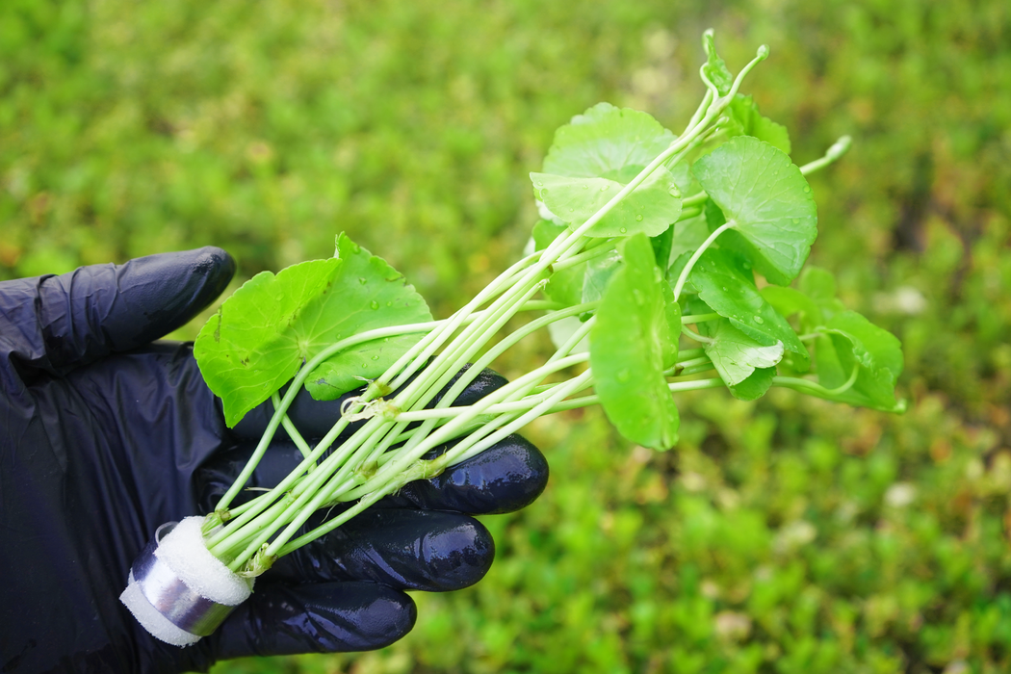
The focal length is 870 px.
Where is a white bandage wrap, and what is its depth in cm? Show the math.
Position in the image: (182, 586)
Opposite edges: (181, 522), (183, 645)
Size in the image = sqrt((183 - 181)^2 + (645 - 522)^2) = 123 px
Real size ≈ 2.9 cm
Depth = focal length * real size / size in the image = 870 * 2.9 / 123 = 20.5 cm
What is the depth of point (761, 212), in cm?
20.4
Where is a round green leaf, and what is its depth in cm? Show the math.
Position in the image: (306, 327)
Opposite edges: (201, 370), (411, 287)
Size in the image = sqrt((411 - 201)^2 + (370 - 287)^2) = 226 px
Real size ≈ 5.5 cm
Depth = focal length * real size / size in the image = 870 * 5.5 / 226 = 21.2 cm
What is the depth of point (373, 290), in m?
0.22
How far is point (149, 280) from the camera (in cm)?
23.2
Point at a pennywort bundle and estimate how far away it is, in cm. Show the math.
Position in the image: (579, 280)
Opposite edges: (229, 422), (816, 220)
Size in the image = sqrt((816 - 229)^2 + (422 - 220)^2) = 621 px
Real size ≈ 14.9 cm
Depth = focal length * real size / size in the image = 870 * 14.9 / 621 = 20.9 cm
